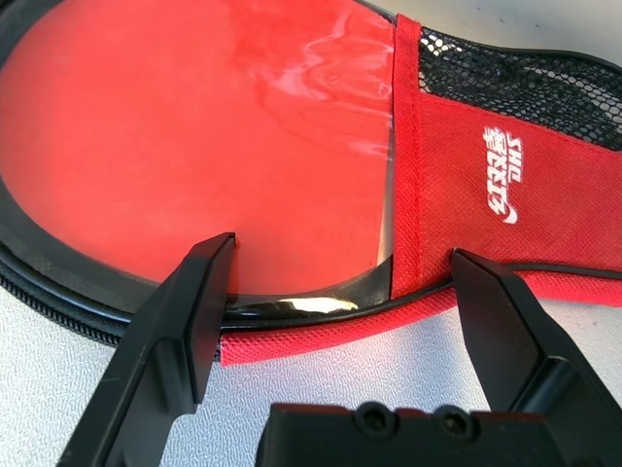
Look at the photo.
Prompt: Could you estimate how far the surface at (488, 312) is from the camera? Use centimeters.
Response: 9.8

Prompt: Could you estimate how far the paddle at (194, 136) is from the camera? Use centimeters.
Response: 13.4

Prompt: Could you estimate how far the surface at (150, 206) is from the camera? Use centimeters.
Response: 12.3

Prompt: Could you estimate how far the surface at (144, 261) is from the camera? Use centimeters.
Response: 11.7

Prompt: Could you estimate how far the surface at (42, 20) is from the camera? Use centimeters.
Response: 13.6

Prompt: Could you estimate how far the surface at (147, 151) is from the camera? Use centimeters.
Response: 12.9

